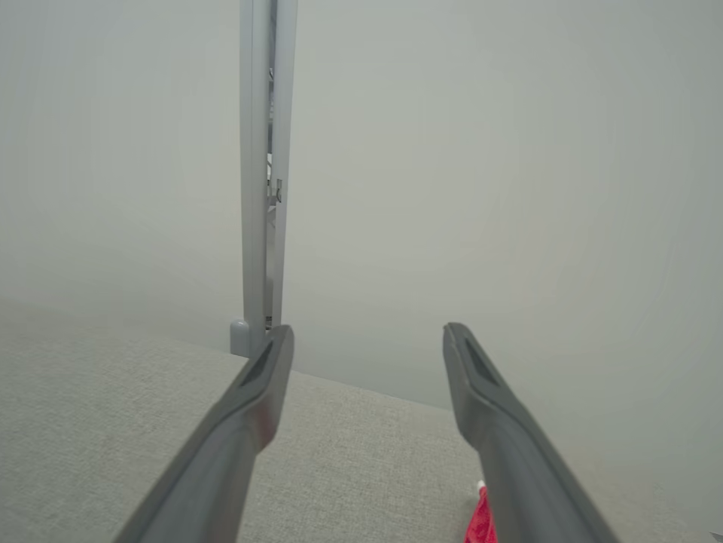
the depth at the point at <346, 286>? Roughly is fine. It's roughly 63 centimeters from the lens.
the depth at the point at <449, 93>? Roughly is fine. It's roughly 49 centimeters from the lens.
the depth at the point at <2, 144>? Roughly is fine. It's roughly 67 centimeters from the lens.
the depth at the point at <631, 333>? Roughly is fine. It's roughly 53 centimeters from the lens.
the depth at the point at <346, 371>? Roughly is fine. It's roughly 70 centimeters from the lens.
